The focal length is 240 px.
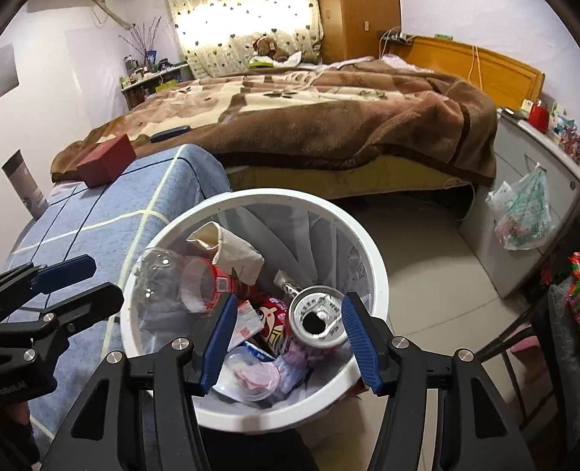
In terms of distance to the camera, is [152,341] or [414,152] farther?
[414,152]

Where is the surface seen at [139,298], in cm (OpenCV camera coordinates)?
(-14.2, 5.9, 18.3)

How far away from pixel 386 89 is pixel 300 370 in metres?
0.953

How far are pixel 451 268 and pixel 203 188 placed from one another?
33.18 inches

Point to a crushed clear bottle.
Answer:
(178, 273)

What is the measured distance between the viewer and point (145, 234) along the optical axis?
0.792 ft

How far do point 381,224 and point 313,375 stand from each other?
2.621 ft

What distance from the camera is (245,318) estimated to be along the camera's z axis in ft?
0.747

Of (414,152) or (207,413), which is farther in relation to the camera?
(414,152)

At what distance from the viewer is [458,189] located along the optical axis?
0.763 meters

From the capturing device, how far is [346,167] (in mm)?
585

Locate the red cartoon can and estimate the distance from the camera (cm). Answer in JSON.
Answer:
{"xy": [273, 317], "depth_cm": 24.5}

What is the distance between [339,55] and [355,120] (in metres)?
1.602

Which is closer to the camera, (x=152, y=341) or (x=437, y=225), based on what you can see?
(x=152, y=341)

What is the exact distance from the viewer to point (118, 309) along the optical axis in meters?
0.097

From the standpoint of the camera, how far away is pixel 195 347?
0.237ft

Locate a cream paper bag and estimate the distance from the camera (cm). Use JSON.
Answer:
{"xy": [231, 249], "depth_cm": 22.4}

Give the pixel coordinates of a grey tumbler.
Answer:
(25, 188)

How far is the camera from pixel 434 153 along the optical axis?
581 mm

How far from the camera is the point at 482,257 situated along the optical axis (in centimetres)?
68.5

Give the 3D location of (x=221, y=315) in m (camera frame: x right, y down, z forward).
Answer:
(-0.029, 0.034, 0.094)
